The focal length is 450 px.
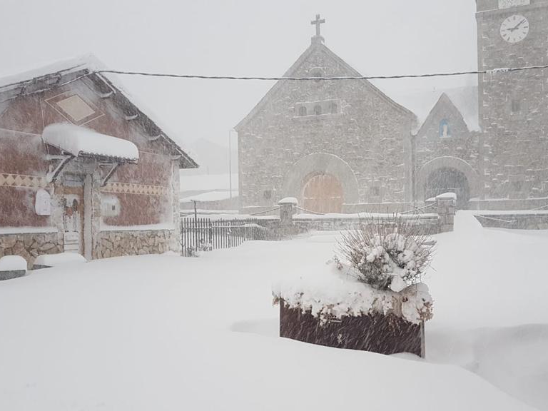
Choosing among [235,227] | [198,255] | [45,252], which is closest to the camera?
[45,252]

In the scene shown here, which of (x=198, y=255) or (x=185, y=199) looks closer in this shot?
(x=198, y=255)

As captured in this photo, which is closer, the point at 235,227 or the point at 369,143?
the point at 235,227

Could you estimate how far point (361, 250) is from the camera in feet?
17.3

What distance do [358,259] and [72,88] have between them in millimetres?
9476

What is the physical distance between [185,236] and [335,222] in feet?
20.0

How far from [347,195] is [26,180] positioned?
1559 cm

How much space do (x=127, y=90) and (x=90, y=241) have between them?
13.6ft

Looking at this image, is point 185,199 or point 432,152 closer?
point 432,152

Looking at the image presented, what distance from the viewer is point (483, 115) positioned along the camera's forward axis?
2243 centimetres

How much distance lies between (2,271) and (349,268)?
7435 millimetres

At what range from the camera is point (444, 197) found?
16.8 m

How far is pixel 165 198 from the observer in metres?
14.4

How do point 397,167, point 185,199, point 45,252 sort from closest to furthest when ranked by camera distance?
point 45,252 < point 397,167 < point 185,199

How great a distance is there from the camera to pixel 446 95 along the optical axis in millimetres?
23135

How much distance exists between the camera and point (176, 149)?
14384 mm

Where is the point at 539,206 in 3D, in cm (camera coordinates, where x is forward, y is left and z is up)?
(2111, -1279, -5)

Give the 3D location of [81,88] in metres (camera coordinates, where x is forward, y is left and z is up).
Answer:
(11.94, 4.91, 3.01)

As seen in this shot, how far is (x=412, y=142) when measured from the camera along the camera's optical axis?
76.0 feet

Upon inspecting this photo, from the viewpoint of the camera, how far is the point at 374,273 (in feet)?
16.6

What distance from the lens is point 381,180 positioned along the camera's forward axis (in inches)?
888

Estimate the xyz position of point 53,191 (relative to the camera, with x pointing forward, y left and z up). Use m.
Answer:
(11.23, 5.28, 0.33)

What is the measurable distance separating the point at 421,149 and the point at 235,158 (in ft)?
172
